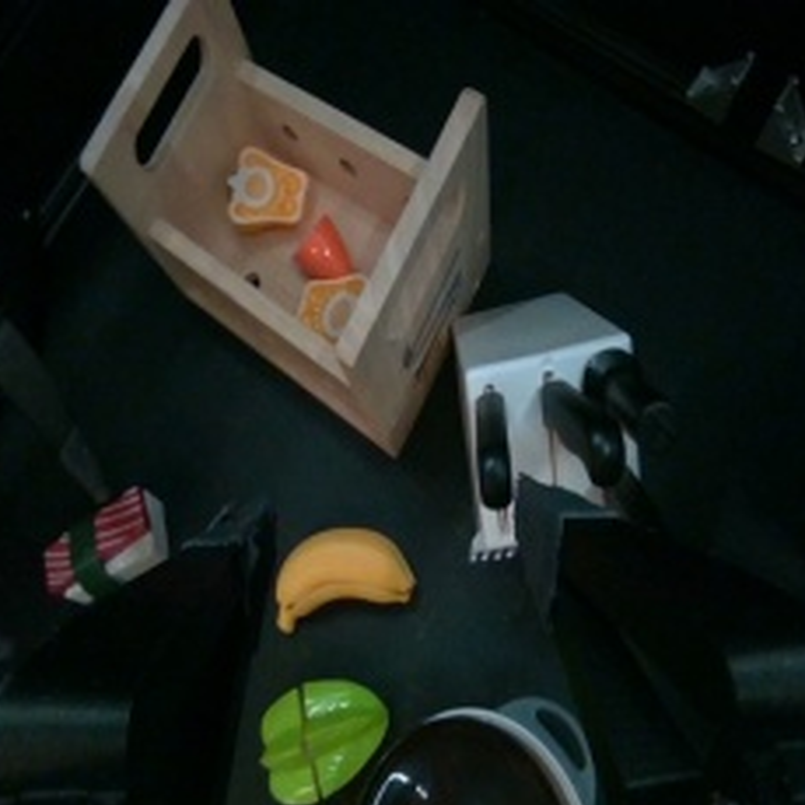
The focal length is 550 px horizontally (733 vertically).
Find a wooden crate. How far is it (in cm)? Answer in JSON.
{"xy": [362, 222], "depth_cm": 40.2}
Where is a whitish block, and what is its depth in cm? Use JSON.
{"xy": [540, 362], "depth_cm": 24.3}
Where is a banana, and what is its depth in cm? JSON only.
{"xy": [348, 572], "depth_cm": 33.5}
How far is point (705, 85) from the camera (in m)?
0.35
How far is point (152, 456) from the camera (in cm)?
41.7
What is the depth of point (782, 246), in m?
0.34
